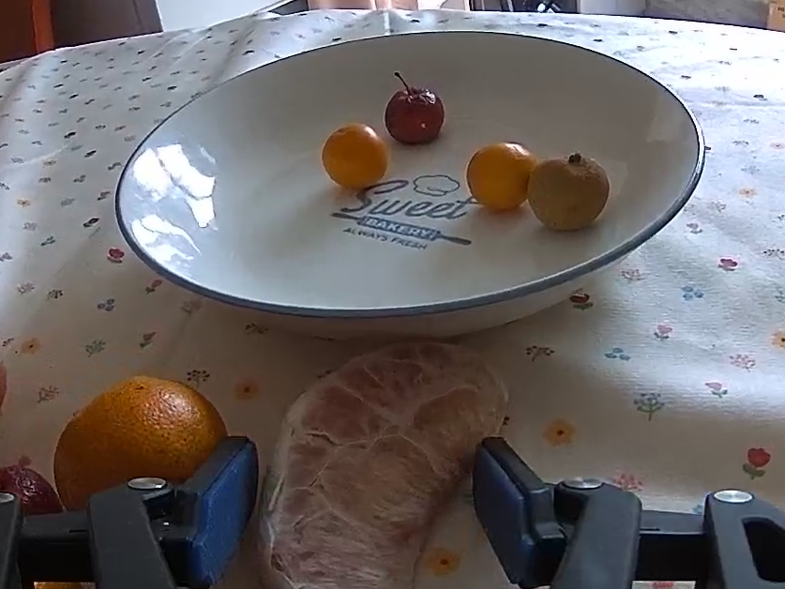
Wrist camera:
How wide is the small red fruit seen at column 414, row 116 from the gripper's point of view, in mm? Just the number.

24

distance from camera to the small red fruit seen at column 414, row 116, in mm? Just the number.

284

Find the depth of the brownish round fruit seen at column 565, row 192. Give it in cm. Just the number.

21.8

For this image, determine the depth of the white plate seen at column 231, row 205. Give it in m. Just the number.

0.265

